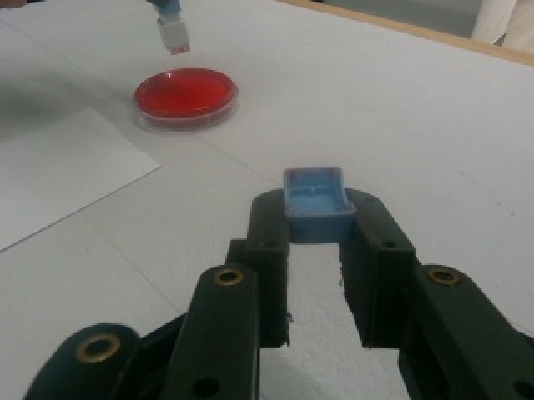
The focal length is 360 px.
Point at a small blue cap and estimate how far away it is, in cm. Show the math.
Pixel: (312, 200)
Opposite edges: (286, 205), (352, 205)
Apparent span = 352 - 286 = 66 px
Actual span: about 1.8 cm
Distance = focal length * actual span / apparent span = 360 * 1.8 / 66 = 9.8 cm
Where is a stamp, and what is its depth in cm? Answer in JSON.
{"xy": [172, 30], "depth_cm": 24.5}
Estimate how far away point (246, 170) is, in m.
0.231
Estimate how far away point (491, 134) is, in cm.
26.3
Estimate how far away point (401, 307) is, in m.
0.076
